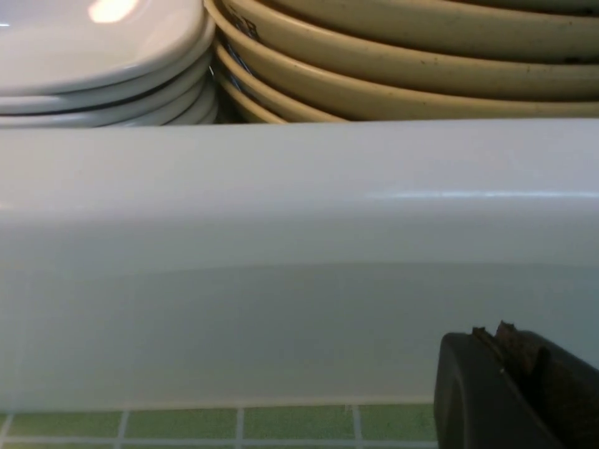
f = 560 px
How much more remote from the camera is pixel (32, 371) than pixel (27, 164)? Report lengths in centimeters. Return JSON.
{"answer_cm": 5.9}
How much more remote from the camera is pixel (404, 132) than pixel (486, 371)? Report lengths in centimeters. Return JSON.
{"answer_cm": 5.6}
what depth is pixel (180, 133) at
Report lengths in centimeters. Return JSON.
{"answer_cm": 15.3}
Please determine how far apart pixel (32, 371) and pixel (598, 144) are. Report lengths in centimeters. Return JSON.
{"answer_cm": 19.4}
